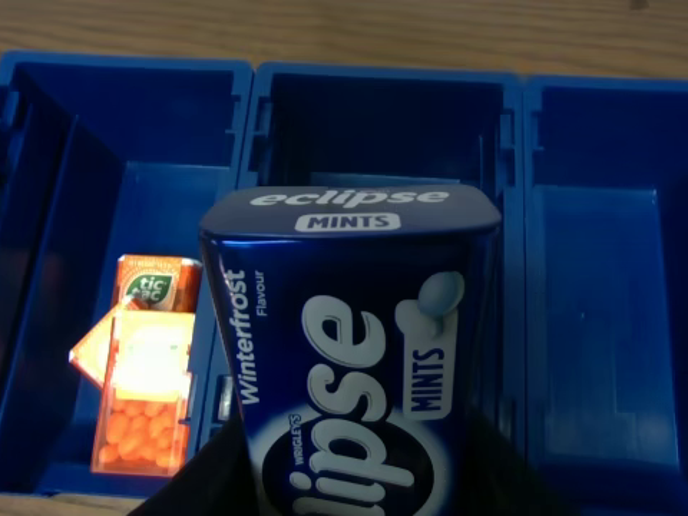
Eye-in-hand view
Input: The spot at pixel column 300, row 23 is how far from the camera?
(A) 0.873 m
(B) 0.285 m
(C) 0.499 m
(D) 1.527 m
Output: B
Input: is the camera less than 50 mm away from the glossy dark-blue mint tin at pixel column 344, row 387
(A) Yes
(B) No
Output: B
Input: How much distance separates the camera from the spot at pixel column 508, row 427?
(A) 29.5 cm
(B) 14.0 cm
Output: B
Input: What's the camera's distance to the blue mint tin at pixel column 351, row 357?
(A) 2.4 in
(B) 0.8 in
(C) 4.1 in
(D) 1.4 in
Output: A
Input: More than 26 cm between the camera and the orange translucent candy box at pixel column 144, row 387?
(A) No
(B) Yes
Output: A
